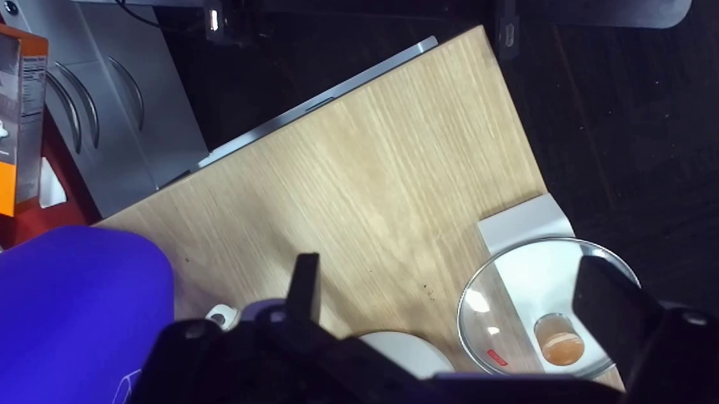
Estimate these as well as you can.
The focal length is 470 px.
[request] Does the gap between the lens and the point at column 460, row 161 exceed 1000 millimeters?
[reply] No
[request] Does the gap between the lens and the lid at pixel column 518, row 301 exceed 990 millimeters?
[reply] No
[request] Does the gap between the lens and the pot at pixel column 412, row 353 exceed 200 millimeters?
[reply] Yes
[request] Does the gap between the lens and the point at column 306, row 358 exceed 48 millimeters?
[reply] Yes
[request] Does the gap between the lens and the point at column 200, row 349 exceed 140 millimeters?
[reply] No
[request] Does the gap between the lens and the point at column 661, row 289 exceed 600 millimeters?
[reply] Yes
